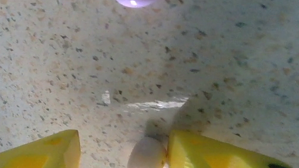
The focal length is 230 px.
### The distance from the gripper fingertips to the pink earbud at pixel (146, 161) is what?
0.012 meters

